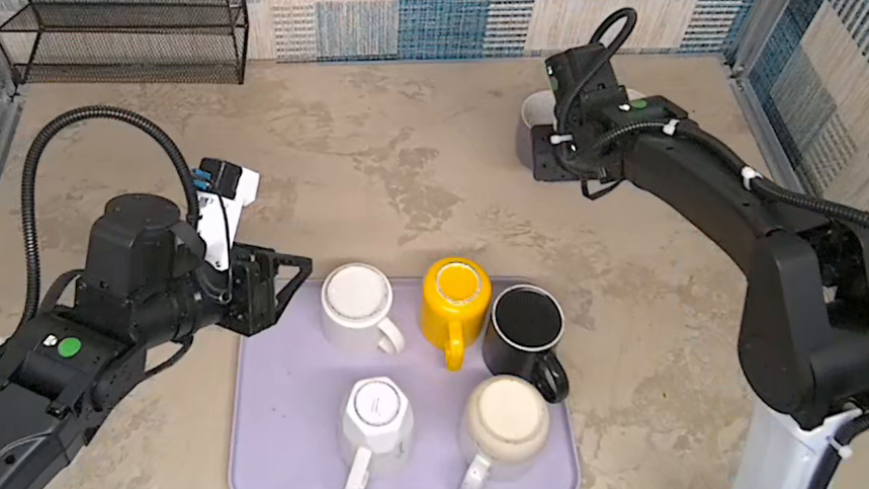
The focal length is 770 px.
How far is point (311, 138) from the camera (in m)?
1.145
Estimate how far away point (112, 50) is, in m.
1.246
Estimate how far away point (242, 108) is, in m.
1.185
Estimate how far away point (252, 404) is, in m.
0.885
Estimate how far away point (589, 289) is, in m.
0.982
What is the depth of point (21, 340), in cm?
53.7
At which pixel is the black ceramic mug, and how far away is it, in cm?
(526, 321), 84.8 cm
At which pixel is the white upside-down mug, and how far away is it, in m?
(355, 301), 0.886 m
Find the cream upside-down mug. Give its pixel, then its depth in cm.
(507, 417), 78.8 cm
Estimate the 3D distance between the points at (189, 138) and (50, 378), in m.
0.658
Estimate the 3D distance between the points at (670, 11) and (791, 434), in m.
0.805
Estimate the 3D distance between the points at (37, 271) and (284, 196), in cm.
49.0
